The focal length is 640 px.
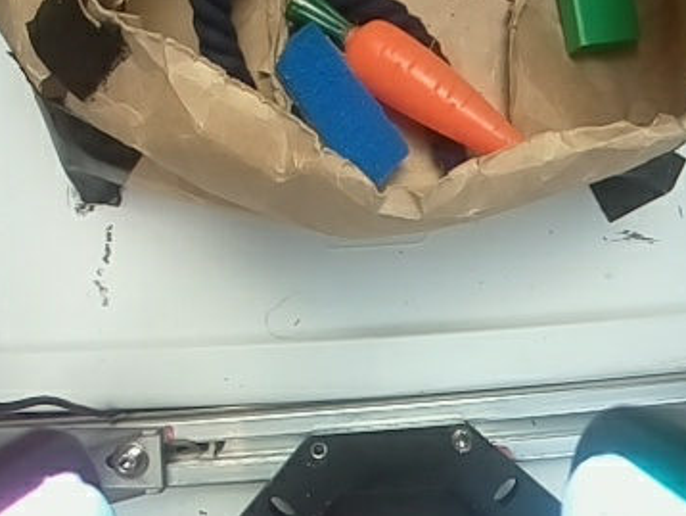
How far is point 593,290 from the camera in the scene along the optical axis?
0.288m

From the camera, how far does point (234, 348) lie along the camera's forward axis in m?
0.284

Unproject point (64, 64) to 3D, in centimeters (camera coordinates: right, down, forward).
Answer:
(-7.7, -5.4, 17.0)

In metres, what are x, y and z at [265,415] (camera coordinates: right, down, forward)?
(-0.035, 0.071, 0.284)

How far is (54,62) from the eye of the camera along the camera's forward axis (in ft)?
0.558

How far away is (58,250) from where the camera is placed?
28.5 centimetres

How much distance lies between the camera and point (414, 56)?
26.0cm

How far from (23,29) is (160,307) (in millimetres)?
143

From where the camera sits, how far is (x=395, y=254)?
287 mm

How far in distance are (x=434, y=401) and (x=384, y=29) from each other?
16.3 cm

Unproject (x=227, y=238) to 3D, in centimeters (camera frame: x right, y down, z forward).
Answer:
(-5.2, -0.9, 28.6)

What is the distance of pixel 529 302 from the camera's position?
11.31 inches

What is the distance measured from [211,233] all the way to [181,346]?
0.053 meters

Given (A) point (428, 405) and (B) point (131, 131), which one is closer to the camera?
(B) point (131, 131)

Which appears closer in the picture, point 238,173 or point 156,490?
point 238,173

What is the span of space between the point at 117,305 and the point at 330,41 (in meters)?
0.152

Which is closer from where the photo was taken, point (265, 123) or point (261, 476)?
point (265, 123)

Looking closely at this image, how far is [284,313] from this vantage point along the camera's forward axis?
0.285 meters

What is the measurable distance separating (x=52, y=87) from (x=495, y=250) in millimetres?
194

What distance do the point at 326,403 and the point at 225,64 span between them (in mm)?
154

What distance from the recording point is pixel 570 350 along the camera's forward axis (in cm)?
28.7
